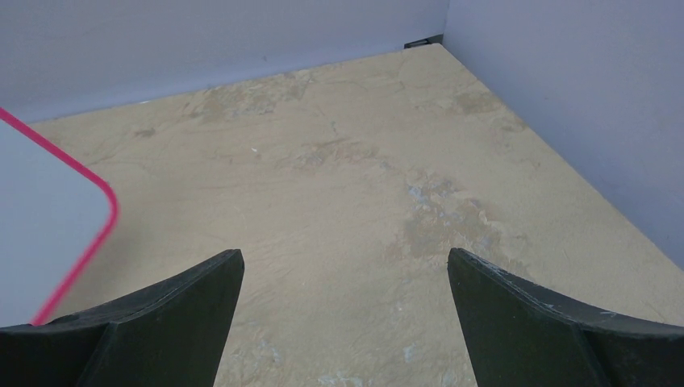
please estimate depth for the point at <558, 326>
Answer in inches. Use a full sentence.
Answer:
Seen from the camera, the point at <558, 326> lies at a depth of 2.8 inches.
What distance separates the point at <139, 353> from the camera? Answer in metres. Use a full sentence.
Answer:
The point at <139, 353> lies at roughly 0.075 metres from the camera.
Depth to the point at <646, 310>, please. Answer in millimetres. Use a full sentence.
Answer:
The depth of the point at <646, 310> is 238 millimetres.
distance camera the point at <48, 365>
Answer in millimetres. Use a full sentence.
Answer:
In camera coordinates, the point at <48, 365> has a depth of 54 millimetres.
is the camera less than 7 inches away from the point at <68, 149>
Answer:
no
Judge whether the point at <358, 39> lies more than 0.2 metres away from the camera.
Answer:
yes
